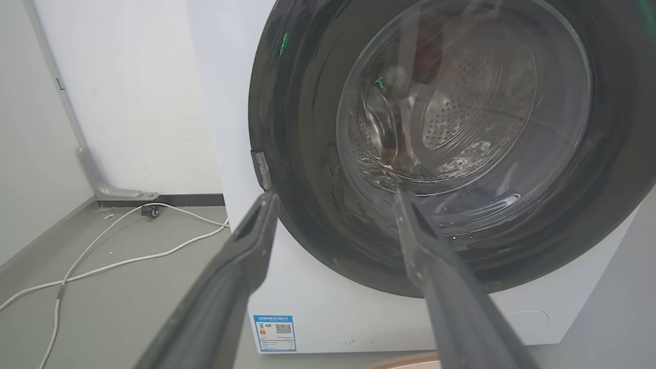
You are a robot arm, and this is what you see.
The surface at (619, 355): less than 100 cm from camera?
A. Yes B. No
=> A
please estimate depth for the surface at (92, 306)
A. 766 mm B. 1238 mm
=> A
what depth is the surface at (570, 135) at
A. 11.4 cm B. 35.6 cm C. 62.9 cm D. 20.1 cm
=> B
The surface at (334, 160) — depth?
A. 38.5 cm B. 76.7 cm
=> A
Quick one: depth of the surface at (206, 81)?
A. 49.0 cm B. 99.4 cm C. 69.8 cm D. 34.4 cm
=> D
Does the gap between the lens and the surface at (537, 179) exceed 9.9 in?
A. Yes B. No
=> A
